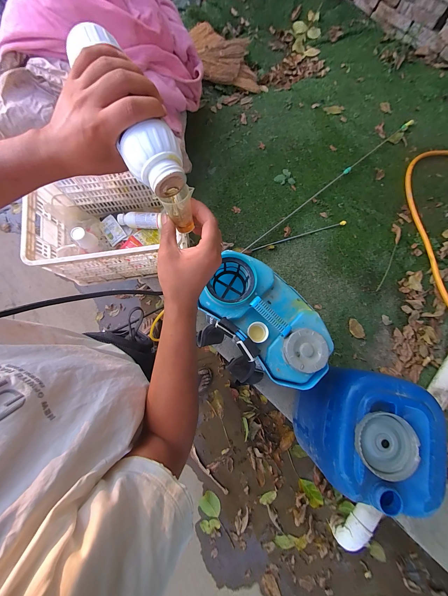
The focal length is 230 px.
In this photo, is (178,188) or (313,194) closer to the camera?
(178,188)

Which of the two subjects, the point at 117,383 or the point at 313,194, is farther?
the point at 313,194

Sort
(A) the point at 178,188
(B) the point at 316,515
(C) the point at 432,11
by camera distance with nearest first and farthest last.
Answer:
(A) the point at 178,188
(B) the point at 316,515
(C) the point at 432,11

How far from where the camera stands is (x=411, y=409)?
563 millimetres

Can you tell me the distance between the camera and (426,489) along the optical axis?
0.52 metres

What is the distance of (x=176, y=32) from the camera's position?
985 mm

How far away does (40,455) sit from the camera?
0.20m

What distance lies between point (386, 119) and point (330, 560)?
2.36 meters

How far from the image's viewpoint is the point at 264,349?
1.819ft

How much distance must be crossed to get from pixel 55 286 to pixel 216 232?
162.6 centimetres

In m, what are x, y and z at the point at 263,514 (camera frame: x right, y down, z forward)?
(0.200, 1.113, 1.187)

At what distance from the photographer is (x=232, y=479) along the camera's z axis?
1.23 meters

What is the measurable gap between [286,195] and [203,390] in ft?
3.78

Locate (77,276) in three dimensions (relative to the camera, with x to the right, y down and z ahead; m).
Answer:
(-0.594, -0.086, 0.935)

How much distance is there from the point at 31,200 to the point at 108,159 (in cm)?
78.5

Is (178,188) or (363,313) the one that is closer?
(178,188)

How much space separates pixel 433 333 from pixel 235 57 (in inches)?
71.88

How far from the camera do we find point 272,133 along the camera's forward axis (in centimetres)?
128.0

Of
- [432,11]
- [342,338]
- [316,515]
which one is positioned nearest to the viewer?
[342,338]

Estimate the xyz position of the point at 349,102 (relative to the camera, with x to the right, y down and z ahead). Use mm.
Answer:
(735, -1141, 1350)

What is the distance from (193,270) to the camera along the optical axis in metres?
0.29

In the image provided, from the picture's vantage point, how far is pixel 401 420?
1.752 feet

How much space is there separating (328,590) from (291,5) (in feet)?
11.01
